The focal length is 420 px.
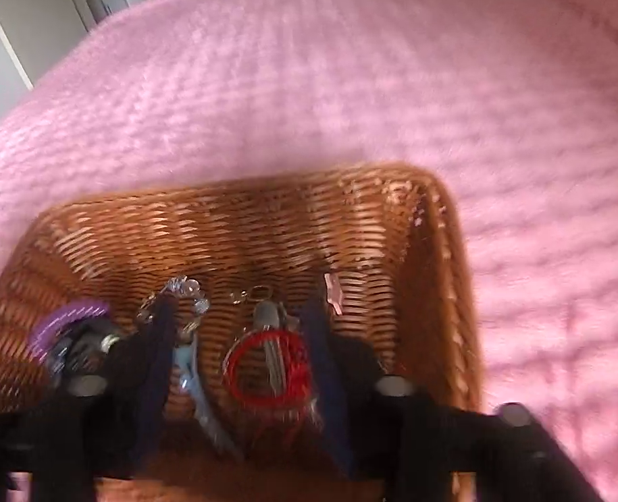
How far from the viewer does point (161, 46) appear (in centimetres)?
66.9

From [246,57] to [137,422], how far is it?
22.14 inches

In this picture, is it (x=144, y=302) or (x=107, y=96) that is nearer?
(x=144, y=302)

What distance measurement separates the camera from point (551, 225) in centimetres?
26.0

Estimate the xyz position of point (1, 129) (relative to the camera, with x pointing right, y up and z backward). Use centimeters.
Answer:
(-57.8, 22.2, -60.8)

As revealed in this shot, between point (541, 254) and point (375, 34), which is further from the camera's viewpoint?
point (375, 34)

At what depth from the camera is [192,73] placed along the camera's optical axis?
1.745 feet

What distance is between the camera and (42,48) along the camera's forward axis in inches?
71.83

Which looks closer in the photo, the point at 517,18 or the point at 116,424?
the point at 116,424

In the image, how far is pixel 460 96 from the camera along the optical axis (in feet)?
1.238

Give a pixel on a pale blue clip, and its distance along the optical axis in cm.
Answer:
[194,384], 20.5 cm

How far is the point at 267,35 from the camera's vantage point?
1.909ft

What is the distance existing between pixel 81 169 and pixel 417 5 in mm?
561

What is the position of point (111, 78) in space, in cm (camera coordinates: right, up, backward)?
(-33.6, 29.7, -61.6)

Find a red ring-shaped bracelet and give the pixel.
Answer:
(268,370)

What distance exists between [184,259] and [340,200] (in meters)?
0.117

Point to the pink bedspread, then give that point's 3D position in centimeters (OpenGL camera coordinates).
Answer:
(515, 107), at (20.5, 13.1, -35.2)

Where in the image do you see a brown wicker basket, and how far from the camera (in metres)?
[244,215], 0.259 metres

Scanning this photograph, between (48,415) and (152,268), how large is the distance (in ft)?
0.780

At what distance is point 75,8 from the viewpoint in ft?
6.903

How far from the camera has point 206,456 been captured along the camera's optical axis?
187 millimetres
